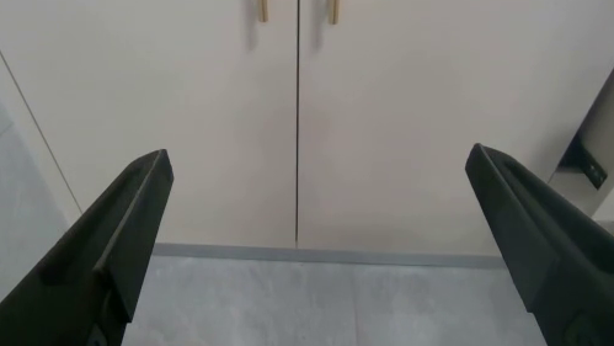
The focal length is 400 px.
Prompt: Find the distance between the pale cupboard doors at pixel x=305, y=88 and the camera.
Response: 513 mm

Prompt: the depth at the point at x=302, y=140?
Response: 571 mm

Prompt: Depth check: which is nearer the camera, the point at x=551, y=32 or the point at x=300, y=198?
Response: The point at x=551, y=32

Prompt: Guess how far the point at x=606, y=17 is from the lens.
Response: 447 mm

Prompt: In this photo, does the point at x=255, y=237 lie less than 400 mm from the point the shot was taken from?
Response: No

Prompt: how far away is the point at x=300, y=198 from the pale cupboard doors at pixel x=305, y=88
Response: 203 mm

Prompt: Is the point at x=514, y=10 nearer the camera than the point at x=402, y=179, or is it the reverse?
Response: The point at x=514, y=10

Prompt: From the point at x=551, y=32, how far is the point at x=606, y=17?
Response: 54 mm

